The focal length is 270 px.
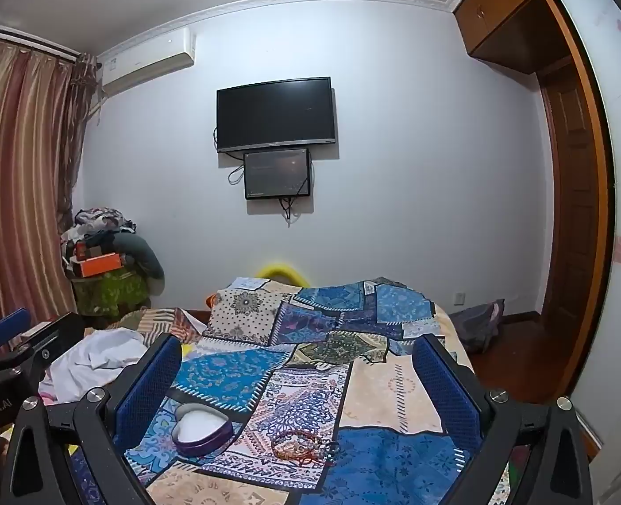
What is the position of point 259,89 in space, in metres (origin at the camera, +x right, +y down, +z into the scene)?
(-0.300, -1.010, 1.459)

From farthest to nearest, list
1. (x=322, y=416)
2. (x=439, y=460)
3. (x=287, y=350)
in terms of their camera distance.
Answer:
(x=287, y=350) > (x=322, y=416) > (x=439, y=460)

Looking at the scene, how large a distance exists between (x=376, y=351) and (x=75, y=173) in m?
2.452

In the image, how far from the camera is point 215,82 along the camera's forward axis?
1517 millimetres

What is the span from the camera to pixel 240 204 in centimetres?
167.0

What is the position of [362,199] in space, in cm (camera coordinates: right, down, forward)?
(31.5, -32.3, 162.1)

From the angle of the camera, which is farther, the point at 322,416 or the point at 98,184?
the point at 98,184

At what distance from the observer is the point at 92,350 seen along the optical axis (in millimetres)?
709

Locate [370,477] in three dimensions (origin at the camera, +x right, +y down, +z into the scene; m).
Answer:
(0.070, 0.244, 0.219)

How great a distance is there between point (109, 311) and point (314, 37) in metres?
2.228

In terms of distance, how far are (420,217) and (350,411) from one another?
4.830 feet

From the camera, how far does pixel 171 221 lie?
5.604ft

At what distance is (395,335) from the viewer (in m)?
0.737

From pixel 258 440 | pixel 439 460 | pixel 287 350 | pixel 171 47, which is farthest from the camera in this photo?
pixel 171 47

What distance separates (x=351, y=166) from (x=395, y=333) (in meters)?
1.127

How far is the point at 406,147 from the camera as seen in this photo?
5.054 feet

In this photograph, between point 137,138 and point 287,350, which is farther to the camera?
point 137,138

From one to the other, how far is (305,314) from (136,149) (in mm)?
1751

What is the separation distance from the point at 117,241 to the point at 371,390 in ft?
5.576

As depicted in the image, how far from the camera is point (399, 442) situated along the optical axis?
28.9 centimetres

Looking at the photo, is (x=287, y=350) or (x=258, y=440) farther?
(x=287, y=350)

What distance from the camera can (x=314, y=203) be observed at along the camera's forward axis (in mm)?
1643

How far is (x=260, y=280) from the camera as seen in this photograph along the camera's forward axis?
106.0cm
